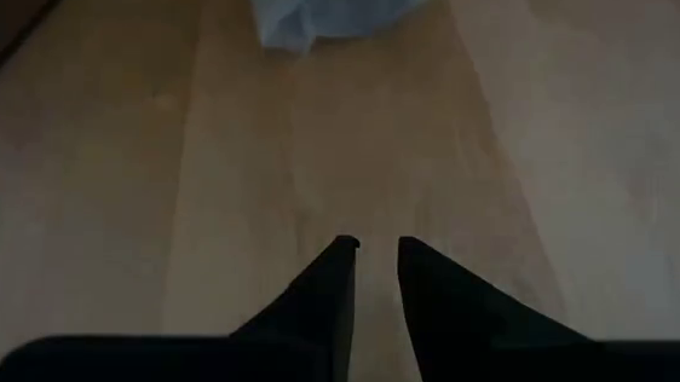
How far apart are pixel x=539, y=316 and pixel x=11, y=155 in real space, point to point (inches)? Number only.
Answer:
7.4
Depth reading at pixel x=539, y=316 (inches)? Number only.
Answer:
2.5
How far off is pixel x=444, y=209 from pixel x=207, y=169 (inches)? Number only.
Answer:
3.6
